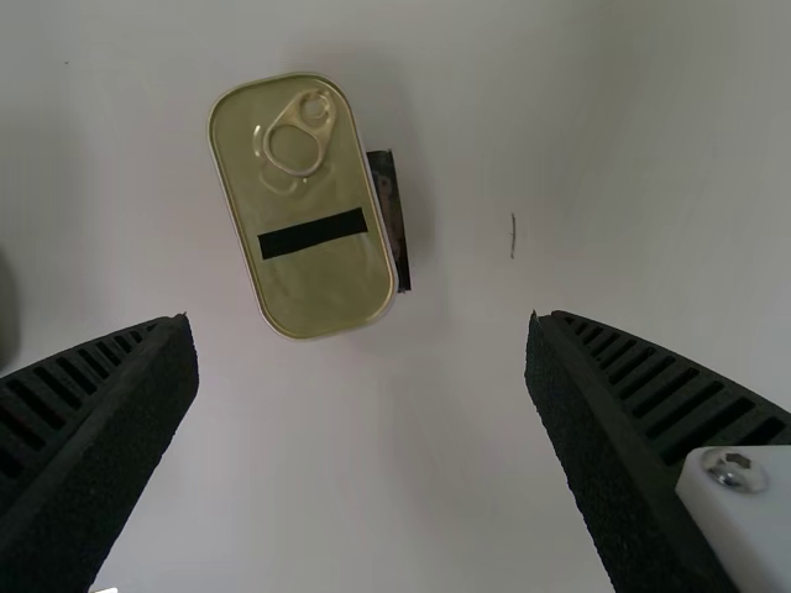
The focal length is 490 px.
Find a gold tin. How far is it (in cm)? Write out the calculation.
Position in the image: (292, 166)
Edge pixels: (266, 79), (342, 330)
Size in the image = sqrt((342 - 266)**2 + (330 - 79)**2) = 262 px
Actual size ~ 9.9 cm
Depth = focal length * actual size / size in the image = 490 * 9.9 / 262 = 18.5 cm
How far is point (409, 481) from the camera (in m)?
0.264
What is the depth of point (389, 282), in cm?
19.8
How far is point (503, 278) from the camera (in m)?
0.250
